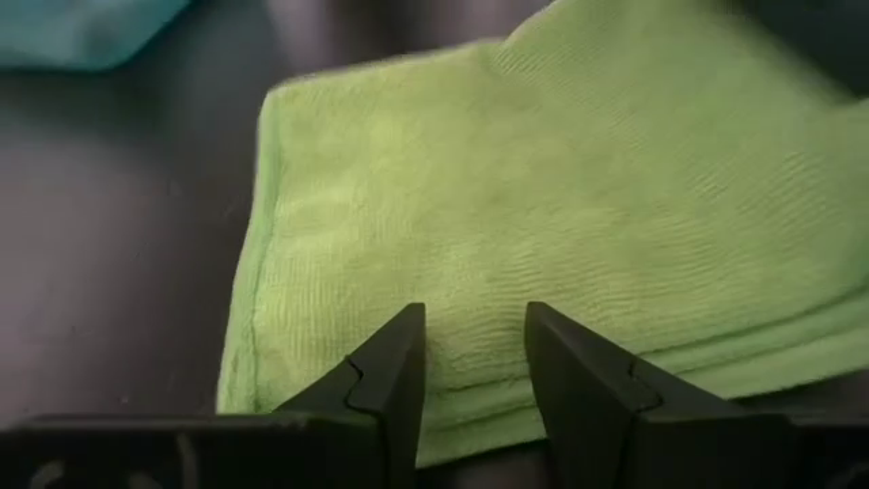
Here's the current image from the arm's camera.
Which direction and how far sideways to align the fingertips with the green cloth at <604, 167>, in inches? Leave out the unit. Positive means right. 2
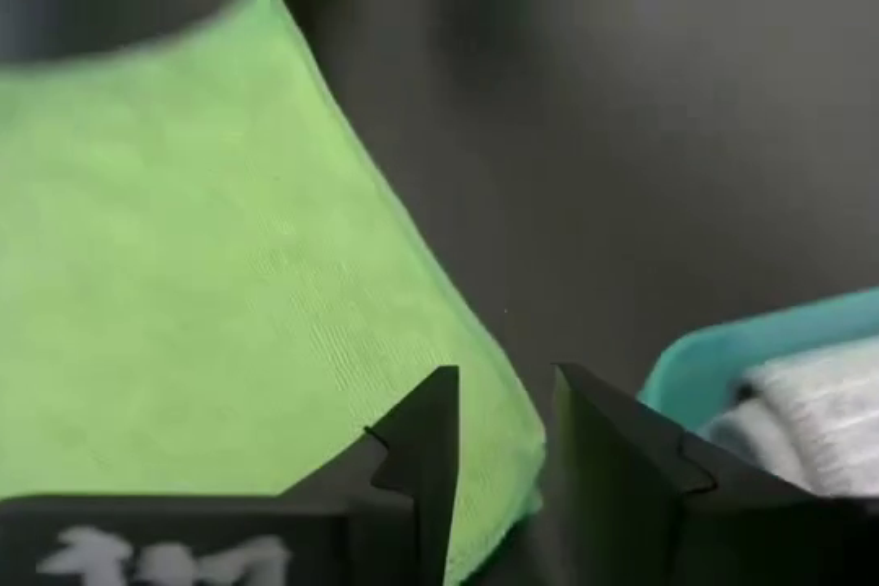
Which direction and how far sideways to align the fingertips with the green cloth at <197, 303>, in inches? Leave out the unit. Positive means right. -4
